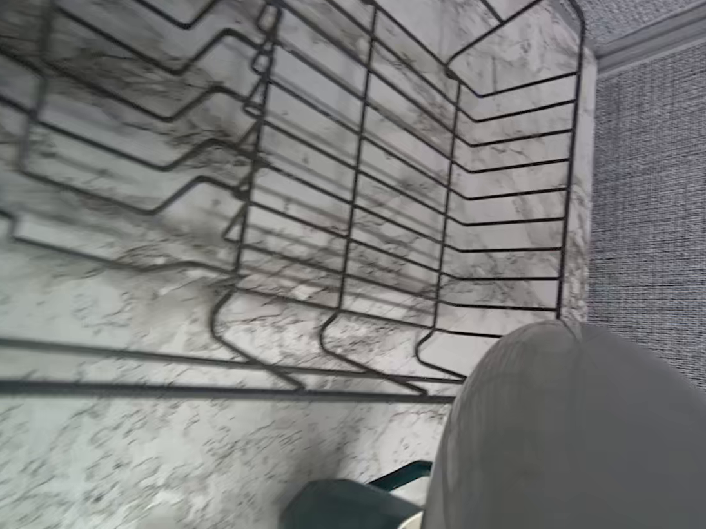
1. Which is the closer of the two, the spot at pixel (64, 504) or the spot at pixel (378, 158)?
the spot at pixel (64, 504)
2. Measure the spot at pixel (126, 390) to the spot at pixel (339, 141), straight line. In millimetres, please.
around 221 mm
3. What's the distance between the spot at pixel (64, 504) and the spot at pixel (378, 158) in millimetres?
around 304 mm
